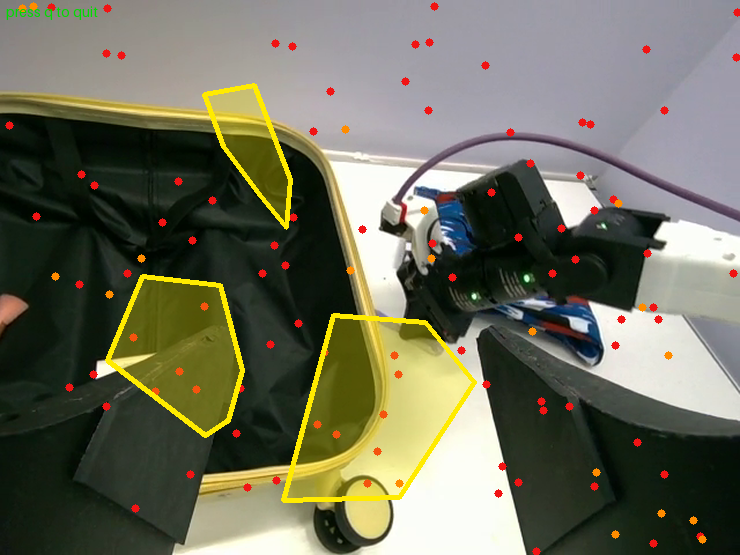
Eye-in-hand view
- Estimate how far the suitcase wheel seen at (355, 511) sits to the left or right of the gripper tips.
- Laterally, the suitcase wheel seen at (355, 511) lies away from the gripper tips by 9 millimetres to the left.
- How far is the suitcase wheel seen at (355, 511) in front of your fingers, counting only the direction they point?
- The remaining forward travel before the fingers are even with the suitcase wheel seen at (355, 511) is 5 millimetres.
